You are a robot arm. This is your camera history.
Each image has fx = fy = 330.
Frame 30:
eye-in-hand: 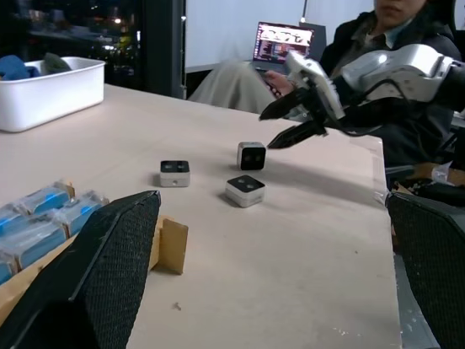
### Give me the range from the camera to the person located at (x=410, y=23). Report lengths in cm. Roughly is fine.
89cm

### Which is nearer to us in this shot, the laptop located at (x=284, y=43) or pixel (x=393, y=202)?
pixel (x=393, y=202)

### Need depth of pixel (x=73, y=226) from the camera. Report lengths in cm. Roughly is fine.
30cm

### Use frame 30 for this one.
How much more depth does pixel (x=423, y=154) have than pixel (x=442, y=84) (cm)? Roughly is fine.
56cm

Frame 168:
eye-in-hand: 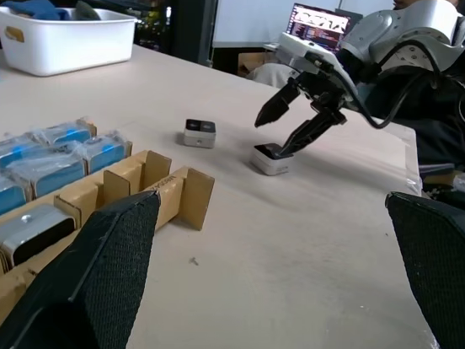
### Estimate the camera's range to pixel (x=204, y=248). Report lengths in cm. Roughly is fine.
27cm

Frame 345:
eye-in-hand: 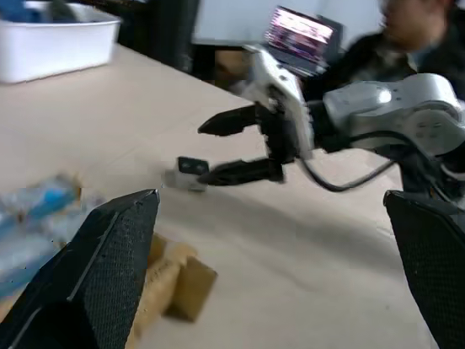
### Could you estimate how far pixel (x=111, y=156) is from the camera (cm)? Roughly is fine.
41cm

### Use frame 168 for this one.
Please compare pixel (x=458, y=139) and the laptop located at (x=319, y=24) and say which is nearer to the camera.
pixel (x=458, y=139)

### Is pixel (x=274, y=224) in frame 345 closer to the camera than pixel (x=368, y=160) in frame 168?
yes

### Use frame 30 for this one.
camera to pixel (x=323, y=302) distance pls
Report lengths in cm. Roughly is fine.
29cm

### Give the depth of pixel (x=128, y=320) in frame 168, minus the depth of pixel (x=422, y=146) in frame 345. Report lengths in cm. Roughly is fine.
-24cm

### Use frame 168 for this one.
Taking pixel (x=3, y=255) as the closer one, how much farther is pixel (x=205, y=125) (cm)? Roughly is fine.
26cm

